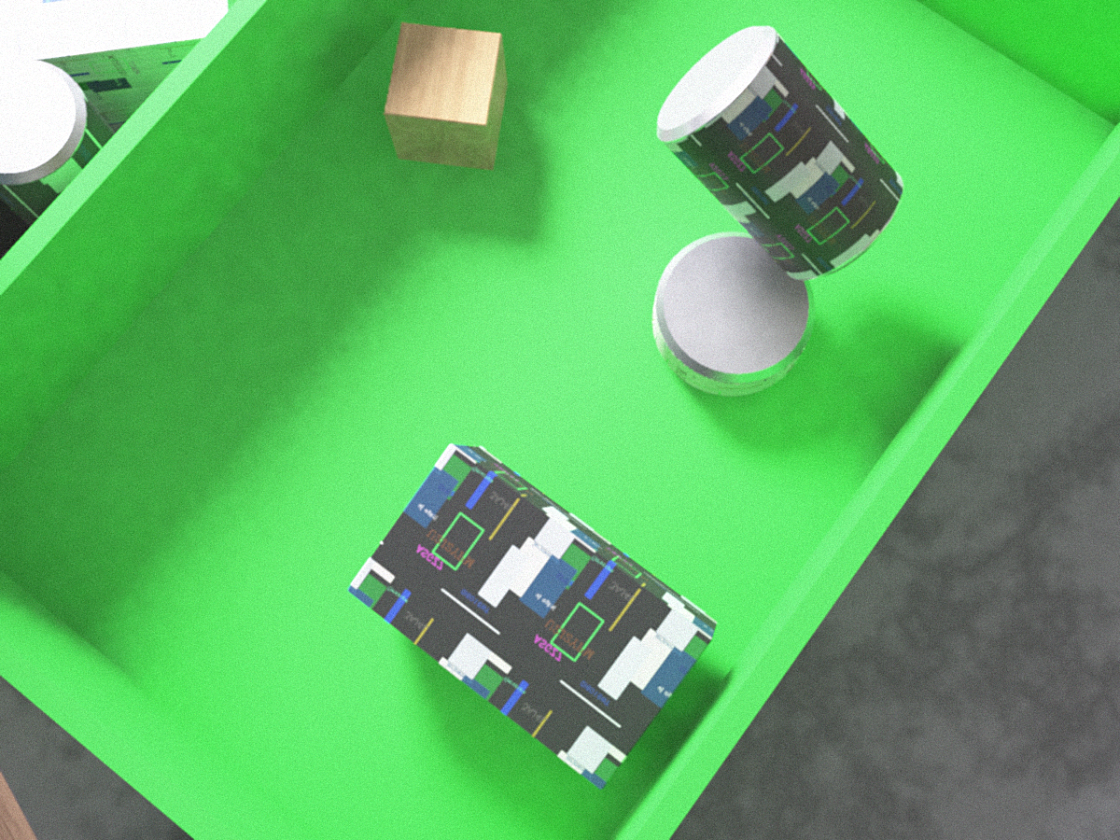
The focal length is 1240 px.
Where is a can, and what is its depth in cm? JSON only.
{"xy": [780, 155], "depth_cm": 58.1}
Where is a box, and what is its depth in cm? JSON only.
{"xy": [534, 610], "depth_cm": 58.4}
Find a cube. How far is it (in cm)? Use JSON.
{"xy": [446, 95], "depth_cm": 66.7}
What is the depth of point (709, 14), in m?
0.739
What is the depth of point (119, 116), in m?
0.722
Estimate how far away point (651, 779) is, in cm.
63.4
